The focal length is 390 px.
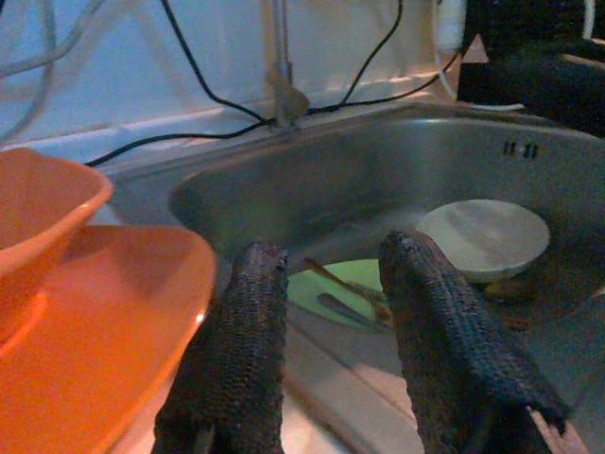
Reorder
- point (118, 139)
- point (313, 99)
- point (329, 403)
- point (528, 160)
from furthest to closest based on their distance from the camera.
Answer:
point (313, 99), point (528, 160), point (118, 139), point (329, 403)

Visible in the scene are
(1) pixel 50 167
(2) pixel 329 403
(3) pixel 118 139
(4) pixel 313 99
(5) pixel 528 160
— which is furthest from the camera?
(4) pixel 313 99

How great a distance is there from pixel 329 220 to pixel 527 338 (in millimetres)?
418

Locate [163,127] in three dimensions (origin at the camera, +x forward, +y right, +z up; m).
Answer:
(0.462, -0.175, 0.129)

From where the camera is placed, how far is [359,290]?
47.5cm

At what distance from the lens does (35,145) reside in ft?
1.258

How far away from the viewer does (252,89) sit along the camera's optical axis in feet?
1.746

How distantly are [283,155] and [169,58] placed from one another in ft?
0.576

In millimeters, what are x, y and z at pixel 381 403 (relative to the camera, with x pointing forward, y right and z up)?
(135, 27, -61)

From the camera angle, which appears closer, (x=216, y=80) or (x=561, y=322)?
(x=561, y=322)

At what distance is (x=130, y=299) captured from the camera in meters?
0.194

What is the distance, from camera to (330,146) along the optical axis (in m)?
0.523

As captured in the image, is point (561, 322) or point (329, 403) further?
point (561, 322)

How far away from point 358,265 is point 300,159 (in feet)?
0.536

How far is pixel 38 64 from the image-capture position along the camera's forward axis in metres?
0.321

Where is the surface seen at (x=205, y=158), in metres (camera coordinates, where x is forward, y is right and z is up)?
(0.432, -0.115, 0.084)

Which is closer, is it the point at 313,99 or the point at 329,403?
the point at 329,403

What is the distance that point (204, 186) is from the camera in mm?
405

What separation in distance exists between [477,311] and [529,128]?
0.541 metres

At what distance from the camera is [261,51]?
20.41 inches

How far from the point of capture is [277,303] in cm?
7.7

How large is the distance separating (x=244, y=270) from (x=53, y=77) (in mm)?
416

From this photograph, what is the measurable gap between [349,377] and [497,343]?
0.094 m
